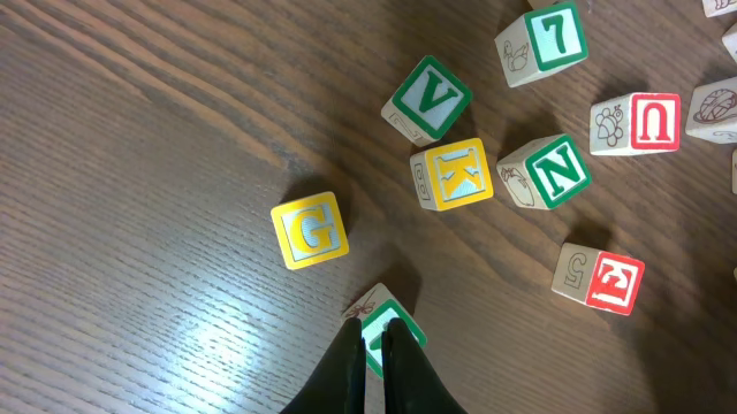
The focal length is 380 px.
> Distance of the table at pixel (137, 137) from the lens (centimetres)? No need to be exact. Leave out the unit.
19
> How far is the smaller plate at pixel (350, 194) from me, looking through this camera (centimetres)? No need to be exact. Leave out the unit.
no smaller plate visible
